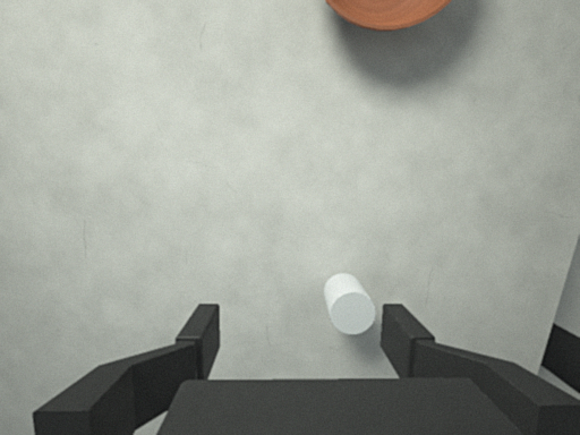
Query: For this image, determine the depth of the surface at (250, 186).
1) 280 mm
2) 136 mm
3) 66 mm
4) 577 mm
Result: 1)
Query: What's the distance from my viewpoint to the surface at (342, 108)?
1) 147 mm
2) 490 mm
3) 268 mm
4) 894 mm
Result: 3)
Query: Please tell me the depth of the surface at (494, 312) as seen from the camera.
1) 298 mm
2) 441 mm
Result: 1)
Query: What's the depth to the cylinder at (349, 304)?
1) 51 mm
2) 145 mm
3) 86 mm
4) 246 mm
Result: 4)
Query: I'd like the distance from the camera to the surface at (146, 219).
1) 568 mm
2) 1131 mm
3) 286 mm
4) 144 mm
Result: 3)
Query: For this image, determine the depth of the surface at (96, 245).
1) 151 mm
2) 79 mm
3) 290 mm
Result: 3)
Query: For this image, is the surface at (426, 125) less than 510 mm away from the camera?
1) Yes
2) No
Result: 1)
